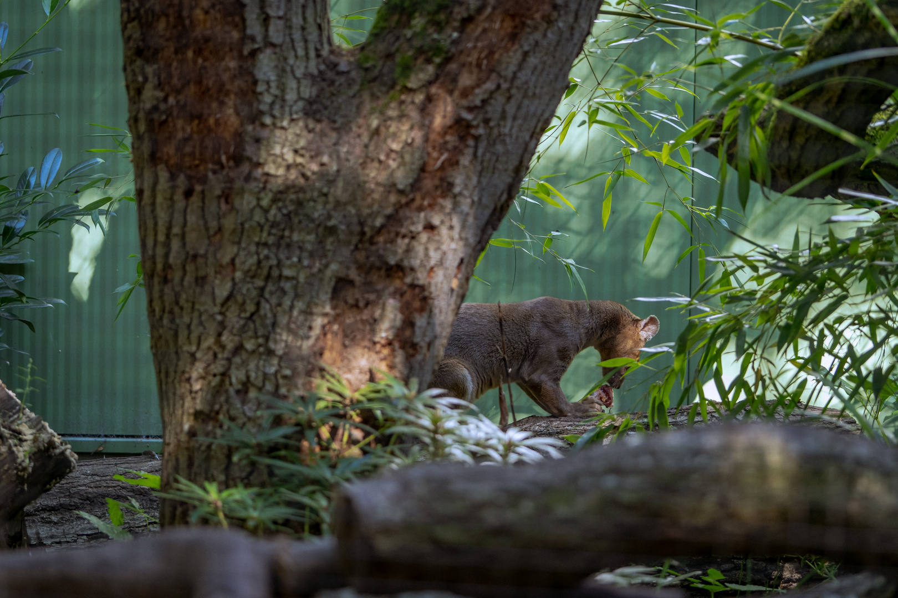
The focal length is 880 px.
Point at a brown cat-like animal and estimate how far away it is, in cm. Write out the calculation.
Location: (538, 347)
Edge pixels: (437, 365), (657, 331)
Span in the image = √((657 - 437)² + (365 - 331)²) = 223 px
True span ≈ 60.0 cm
Distance from the camera = focal length × true span / span in the image = 880 × 60.0 / 223 = 236.8 cm
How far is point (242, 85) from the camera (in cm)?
109.8
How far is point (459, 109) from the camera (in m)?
1.12
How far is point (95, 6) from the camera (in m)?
2.56
